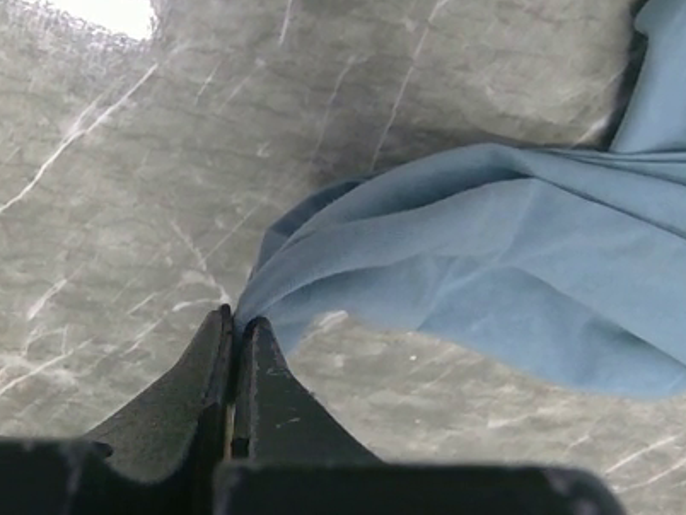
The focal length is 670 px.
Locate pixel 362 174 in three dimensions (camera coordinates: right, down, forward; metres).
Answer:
(0.007, -0.031, 0.256)

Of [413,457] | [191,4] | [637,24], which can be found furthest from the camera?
[413,457]

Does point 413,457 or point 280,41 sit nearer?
point 280,41

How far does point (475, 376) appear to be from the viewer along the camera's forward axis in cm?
32.9

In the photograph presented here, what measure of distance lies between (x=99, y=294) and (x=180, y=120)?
8.5cm

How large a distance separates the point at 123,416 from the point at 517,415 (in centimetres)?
29.4

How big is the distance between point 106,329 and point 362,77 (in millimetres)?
150

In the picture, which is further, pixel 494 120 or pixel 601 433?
pixel 601 433

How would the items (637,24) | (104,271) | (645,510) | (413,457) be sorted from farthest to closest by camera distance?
1. (645,510)
2. (413,457)
3. (104,271)
4. (637,24)

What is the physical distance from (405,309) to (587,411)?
0.145 meters

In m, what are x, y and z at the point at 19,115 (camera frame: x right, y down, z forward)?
(-0.112, -0.050, 0.220)

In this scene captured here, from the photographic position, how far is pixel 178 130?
233mm

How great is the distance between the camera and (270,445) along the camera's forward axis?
78 mm

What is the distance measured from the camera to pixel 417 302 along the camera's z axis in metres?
0.270

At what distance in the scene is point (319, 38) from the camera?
223mm

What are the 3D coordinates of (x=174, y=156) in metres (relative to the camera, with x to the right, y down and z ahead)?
(-0.061, -0.037, 0.239)

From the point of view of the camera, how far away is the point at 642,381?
322 mm

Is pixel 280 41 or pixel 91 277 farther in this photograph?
pixel 91 277

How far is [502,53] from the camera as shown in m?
0.238

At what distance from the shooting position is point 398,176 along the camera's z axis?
9.51 inches

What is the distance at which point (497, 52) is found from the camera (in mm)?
237

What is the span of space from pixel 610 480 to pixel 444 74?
272 mm

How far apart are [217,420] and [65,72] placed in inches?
6.69
